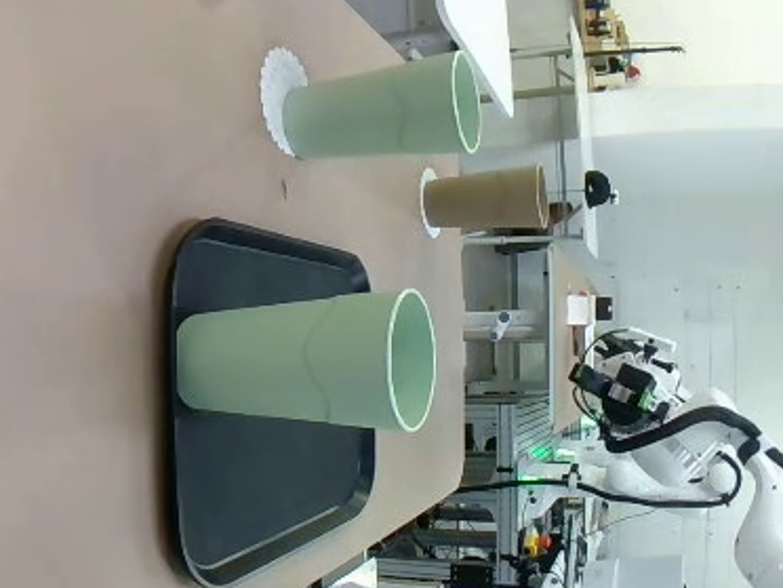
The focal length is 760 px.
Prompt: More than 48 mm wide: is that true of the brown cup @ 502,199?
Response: Yes.

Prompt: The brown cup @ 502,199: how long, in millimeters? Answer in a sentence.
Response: At its longest, the brown cup @ 502,199 measures roughly 164 mm.

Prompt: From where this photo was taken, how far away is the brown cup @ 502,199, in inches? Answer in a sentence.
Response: The brown cup @ 502,199 is at a depth of 37.9 in.

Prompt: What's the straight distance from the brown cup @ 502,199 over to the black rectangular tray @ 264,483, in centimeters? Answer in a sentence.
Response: Measured point to point, the brown cup @ 502,199 and the black rectangular tray @ 264,483 are 53.6 cm apart.

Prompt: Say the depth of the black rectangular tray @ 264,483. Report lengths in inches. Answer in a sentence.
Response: The black rectangular tray @ 264,483 lies at roughly 24.3 in from the camera.

